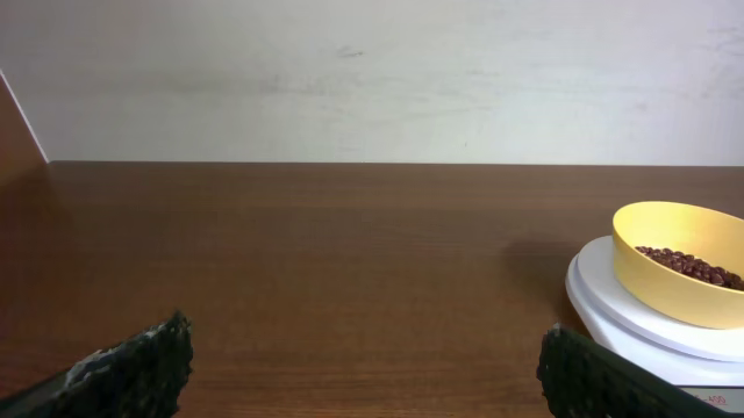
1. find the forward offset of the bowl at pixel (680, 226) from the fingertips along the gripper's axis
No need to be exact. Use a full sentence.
The fingertips would draw level with the bowl at pixel (680, 226) after a forward move of 9 inches.
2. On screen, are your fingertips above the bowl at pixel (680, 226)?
No.
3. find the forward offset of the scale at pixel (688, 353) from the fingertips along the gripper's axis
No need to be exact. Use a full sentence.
The fingertips would draw level with the scale at pixel (688, 353) after a forward move of 5 inches.
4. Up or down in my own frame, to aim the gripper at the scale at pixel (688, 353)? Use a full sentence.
In the gripper frame, pointing straight at the scale at pixel (688, 353) requires the gripper to move down.
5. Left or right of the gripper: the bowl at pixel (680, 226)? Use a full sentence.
For alignment with the bowl at pixel (680, 226), the direction of travel is right.
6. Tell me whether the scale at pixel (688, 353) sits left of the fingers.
No.
